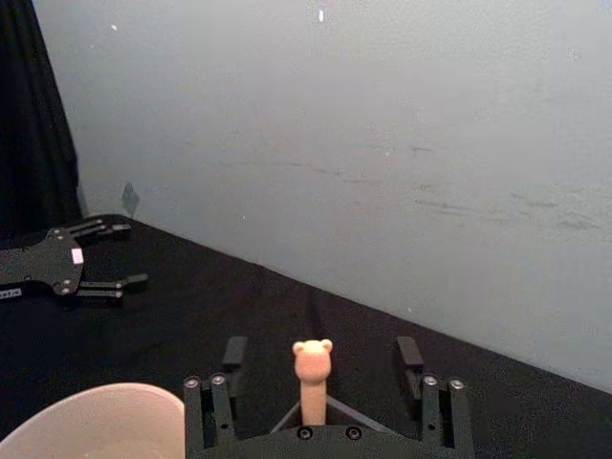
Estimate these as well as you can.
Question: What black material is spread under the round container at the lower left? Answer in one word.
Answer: Cloth

Question: What's the distance from my viewpoint to the spot at pixel <313, 360> (millimeters)? Roughly is fine.
Answer: about 192 millimetres

Question: The surface at <444, 35> to the surface at <296, 131>, how far (millimeters)? Roughly is fine.
Answer: about 210 millimetres

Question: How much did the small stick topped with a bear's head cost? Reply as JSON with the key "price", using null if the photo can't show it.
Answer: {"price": null}

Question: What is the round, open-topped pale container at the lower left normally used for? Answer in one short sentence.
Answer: It is normally used for holding things.

Question: How much larger is the depth of the surface at <365, 307> than that of the surface at <425, 78> (millimeters)? Roughly is fine.
Answer: about 116 millimetres

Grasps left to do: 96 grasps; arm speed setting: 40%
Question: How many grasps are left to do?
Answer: 96 grasps

